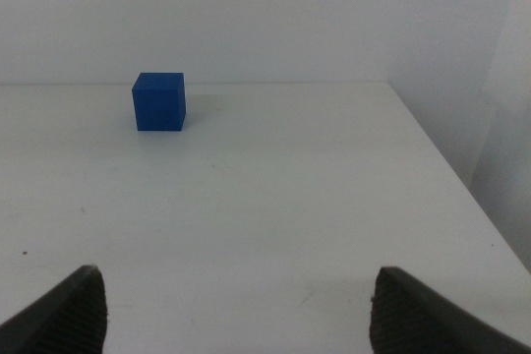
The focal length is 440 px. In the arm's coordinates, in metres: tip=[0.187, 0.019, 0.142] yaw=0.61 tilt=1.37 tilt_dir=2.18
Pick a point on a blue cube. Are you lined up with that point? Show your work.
Blue cube: pixel (159, 100)
Where the gripper would land, going straight down: below the image
Gap right in the image: about -0.070 m
Gap up in the image: about 0.381 m
Image right, in the arm's axes = (cos(yaw), sin(yaw)) = (cos(0.61), sin(0.61)) = (0.820, 0.573)
Image up, in the arm's axes = (-sin(yaw), cos(yaw)) = (-0.573, 0.820)
Move = gap right * image right + gap up * image up = -0.070 * (0.820, 0.573) + 0.381 * (-0.573, 0.820) = (-0.276, 0.272) m
Goal = tip + move = (0.187, 0.019) + (-0.276, 0.272) = (-0.089, 0.291) m
Length of the move = sqrt((-0.276)^2 + 0.272^2) = 0.388 m
Lined up (within 0.02 m)? 0.388 >= 0.02, so no
